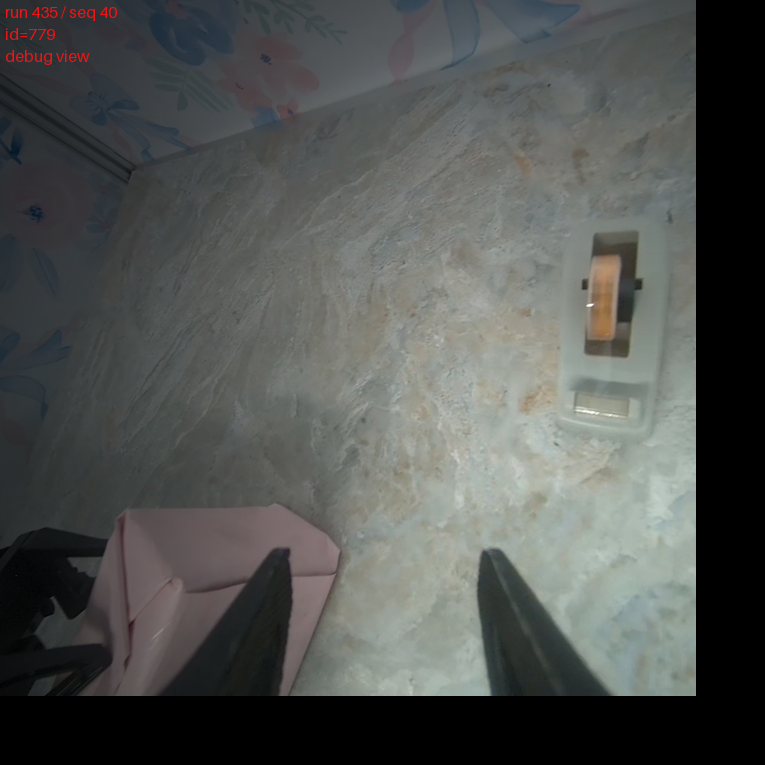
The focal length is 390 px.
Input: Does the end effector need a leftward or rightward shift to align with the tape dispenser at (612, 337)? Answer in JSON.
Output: {"value": "right"}
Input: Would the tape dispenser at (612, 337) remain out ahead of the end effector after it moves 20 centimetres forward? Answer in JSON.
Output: {"value": false}
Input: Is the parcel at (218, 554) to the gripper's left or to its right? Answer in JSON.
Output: {"value": "left"}
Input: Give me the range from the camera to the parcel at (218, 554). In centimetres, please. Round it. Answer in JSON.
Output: {"value_cm": 24}
